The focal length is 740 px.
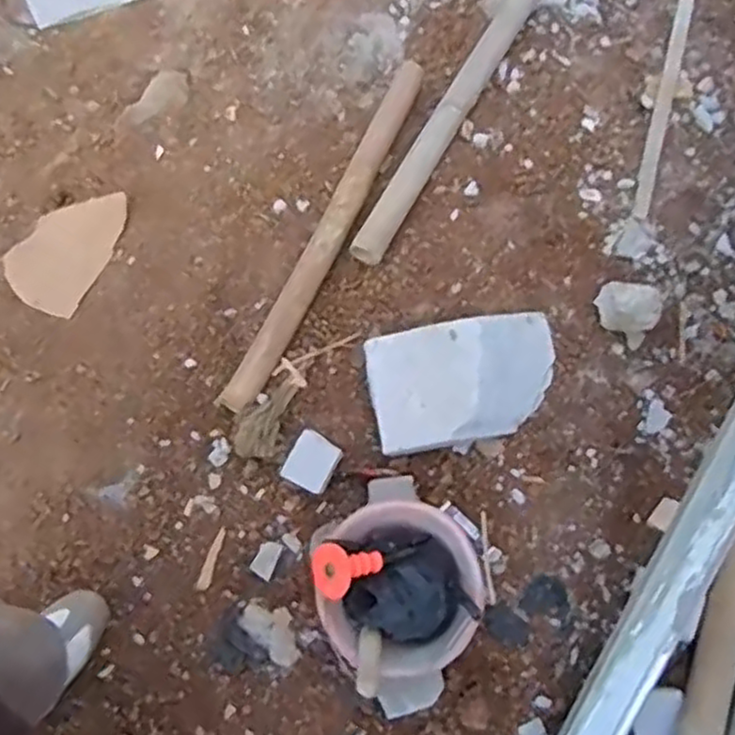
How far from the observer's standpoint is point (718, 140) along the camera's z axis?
1.554 meters

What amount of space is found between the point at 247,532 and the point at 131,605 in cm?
22.0

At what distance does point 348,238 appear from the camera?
141.7 centimetres

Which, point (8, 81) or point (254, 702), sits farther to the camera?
point (8, 81)

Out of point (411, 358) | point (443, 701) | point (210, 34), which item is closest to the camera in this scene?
point (443, 701)

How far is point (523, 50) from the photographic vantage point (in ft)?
5.251

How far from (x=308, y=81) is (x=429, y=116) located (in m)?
0.276

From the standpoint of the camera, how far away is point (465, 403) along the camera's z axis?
1.248 m

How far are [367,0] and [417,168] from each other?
0.508m

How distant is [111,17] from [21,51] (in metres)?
0.205

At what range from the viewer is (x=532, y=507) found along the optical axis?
128.6 centimetres

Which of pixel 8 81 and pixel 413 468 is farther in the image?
pixel 8 81

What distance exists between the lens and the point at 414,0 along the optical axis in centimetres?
165.1

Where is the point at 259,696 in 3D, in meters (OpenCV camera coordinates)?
(-0.173, 0.530, 1.189)

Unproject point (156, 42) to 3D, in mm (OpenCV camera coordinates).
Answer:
(-453, -697, 1586)

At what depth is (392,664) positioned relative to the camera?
108.6 centimetres

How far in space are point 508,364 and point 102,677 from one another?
0.835 meters

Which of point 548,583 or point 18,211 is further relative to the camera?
point 18,211

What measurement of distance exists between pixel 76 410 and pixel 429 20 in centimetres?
111.7

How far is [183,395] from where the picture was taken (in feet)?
4.420

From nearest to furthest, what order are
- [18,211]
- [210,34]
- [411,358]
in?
1. [411,358]
2. [18,211]
3. [210,34]

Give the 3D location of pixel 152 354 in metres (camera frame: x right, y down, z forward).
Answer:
(-0.397, -0.023, 1.366)

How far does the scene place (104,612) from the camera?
46.04 inches
